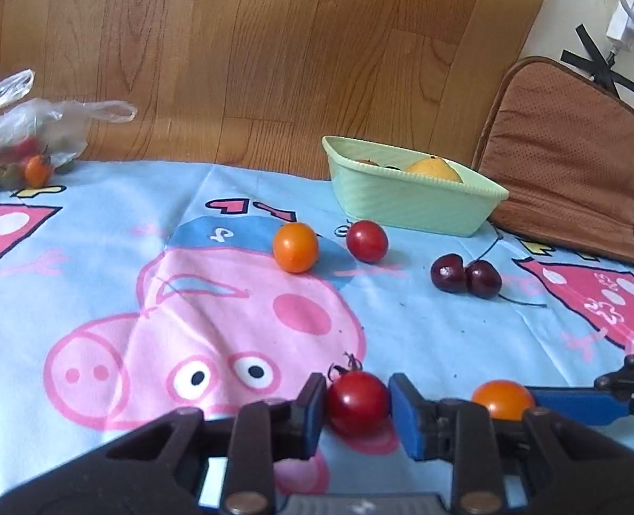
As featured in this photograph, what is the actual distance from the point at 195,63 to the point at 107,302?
34.5 cm

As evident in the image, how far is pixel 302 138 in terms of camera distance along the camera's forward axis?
1.588ft

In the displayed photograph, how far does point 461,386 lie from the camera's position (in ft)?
0.59

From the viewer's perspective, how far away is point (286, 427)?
0.337ft

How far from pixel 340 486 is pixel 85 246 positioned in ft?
0.72

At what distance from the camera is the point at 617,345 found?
0.750ft

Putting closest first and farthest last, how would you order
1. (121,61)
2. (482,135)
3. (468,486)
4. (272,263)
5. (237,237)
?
1. (468,486)
2. (272,263)
3. (237,237)
4. (121,61)
5. (482,135)

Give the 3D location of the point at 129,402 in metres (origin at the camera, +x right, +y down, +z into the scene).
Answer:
(-0.078, 0.056, 0.141)

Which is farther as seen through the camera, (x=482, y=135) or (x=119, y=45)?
(x=482, y=135)

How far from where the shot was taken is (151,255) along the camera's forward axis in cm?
23.8

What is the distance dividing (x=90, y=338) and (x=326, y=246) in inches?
6.87

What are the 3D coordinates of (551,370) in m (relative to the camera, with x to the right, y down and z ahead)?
(0.137, 0.065, 0.197)

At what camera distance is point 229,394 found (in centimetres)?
14.8

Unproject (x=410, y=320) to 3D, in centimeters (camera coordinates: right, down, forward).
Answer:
(5.4, 3.6, 22.3)

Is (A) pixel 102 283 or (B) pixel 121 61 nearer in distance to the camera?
(A) pixel 102 283

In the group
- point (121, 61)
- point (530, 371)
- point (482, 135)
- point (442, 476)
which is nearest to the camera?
point (442, 476)

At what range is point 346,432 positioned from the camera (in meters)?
0.14

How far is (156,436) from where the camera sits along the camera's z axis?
83 millimetres

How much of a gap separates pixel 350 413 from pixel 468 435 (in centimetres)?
6.6

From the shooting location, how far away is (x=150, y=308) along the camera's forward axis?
193mm

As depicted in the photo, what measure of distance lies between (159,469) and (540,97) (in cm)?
57.1

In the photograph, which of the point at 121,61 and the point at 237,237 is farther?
the point at 121,61

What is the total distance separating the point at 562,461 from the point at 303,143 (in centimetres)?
46.8
